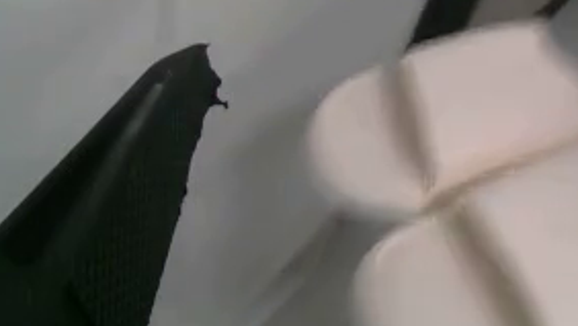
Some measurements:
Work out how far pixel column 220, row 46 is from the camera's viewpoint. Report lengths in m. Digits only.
0.353
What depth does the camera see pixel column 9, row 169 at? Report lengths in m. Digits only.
0.274
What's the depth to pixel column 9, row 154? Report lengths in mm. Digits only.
271
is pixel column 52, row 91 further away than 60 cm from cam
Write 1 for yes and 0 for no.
0
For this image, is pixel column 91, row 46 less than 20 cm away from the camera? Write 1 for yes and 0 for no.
0
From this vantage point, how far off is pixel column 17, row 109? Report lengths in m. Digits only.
0.262
